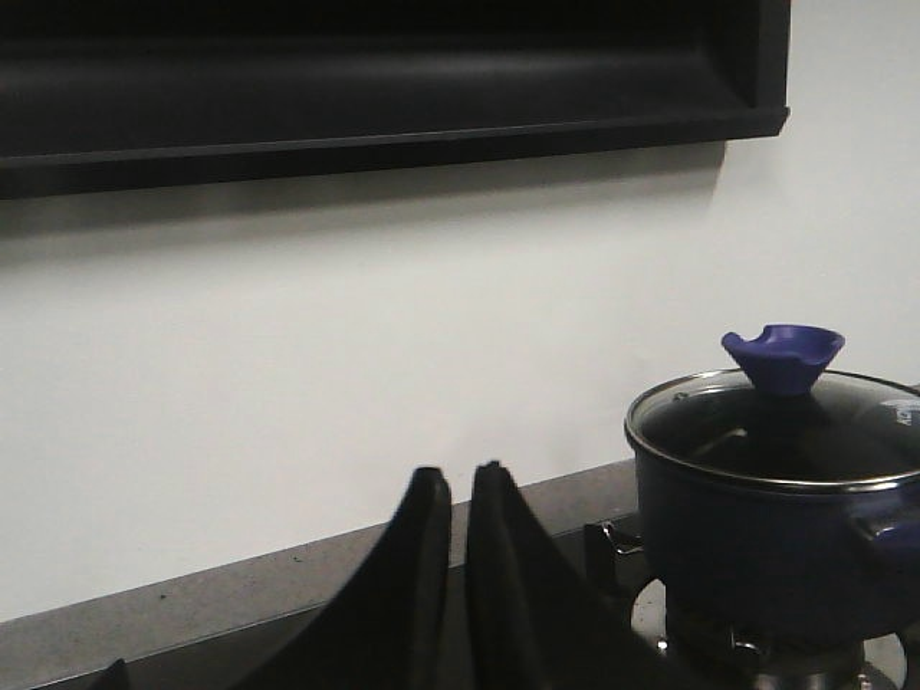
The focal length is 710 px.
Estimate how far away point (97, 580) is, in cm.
54.2
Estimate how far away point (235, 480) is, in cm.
56.6
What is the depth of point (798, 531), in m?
0.327
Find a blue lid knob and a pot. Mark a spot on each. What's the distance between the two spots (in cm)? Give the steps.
Blue lid knob: at (784, 360), depth ≈ 37.4 cm
Pot: at (778, 463), depth ≈ 34.2 cm
Offset across the image ≈ 5.1 cm
Depth offset = 37.4 − 34.2 = 3.2 cm
Total distance = √(offset across the image² + depth offset²) = √(5.1² + 3.2²) = 6.0 cm
